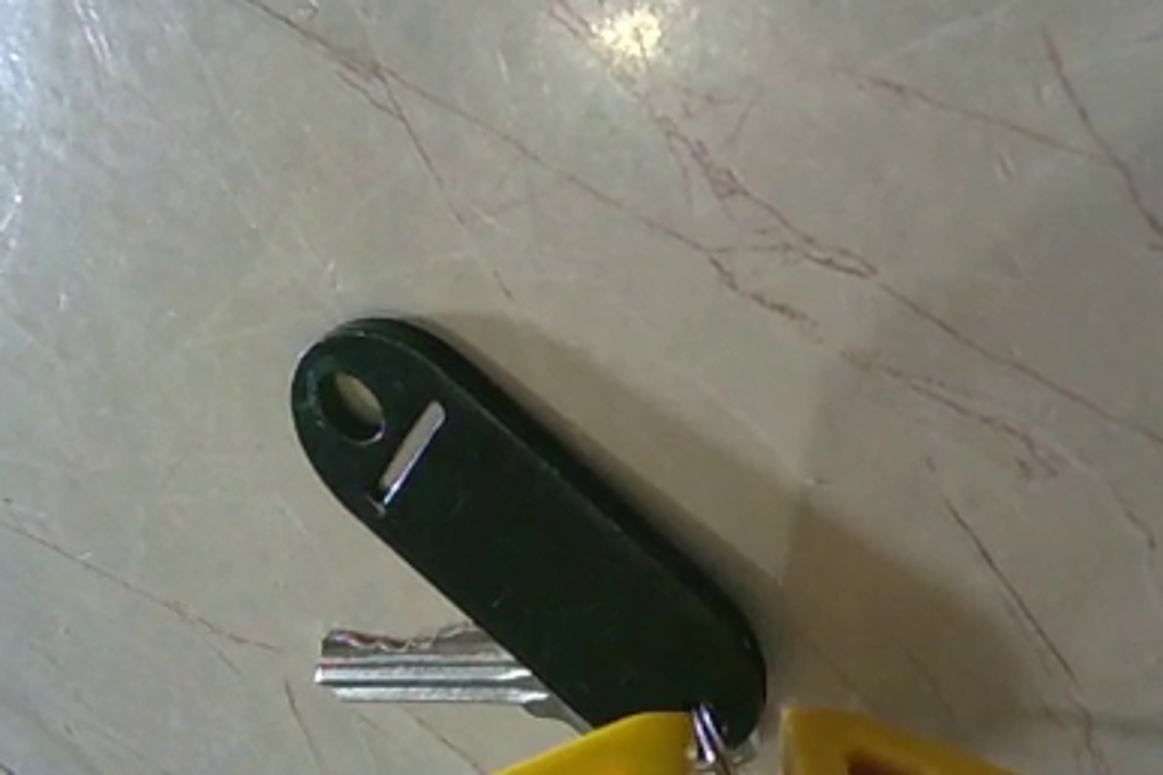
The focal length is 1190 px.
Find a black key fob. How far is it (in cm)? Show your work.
Pixel: (419, 443)
Edge pixels: (313, 346), (746, 740)
Size in the image = sqrt((746 - 313)^2 + (740 - 346)^2) = 585 px
Physical size ≈ 4.9 cm
Depth = focal length * physical size / size in the image = 1190 * 4.9 / 585 = 10.0 cm
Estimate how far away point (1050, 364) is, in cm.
7.4
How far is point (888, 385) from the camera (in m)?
0.079
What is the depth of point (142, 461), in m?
0.121
